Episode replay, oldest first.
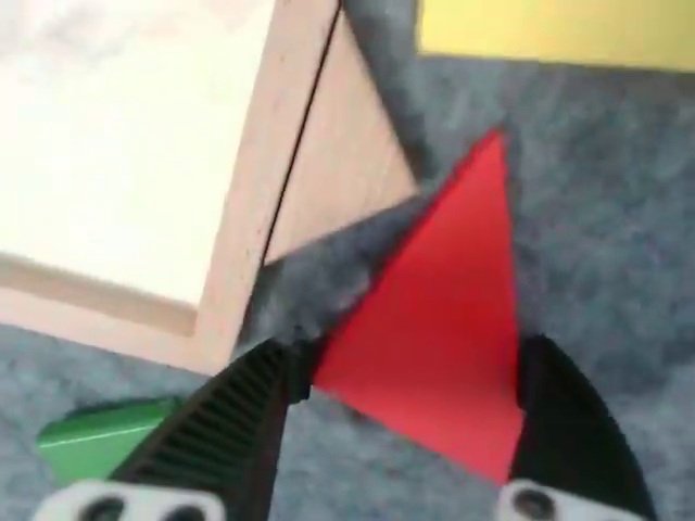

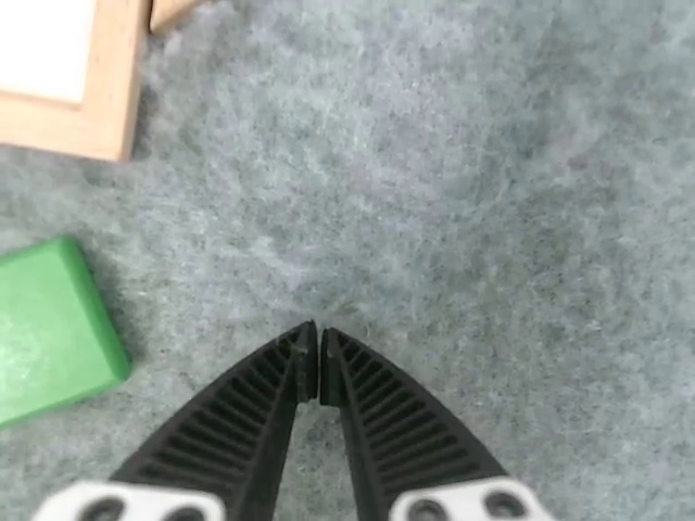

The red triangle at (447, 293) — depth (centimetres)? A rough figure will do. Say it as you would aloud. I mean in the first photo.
ten centimetres
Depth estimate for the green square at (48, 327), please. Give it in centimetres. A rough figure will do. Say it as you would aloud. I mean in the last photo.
eleven centimetres
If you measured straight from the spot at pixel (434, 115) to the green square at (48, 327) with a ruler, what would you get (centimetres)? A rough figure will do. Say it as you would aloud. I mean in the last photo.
ten centimetres
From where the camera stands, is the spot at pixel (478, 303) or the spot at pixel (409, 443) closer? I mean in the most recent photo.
the spot at pixel (409, 443)
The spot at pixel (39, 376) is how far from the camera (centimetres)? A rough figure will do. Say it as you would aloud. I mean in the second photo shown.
eleven centimetres
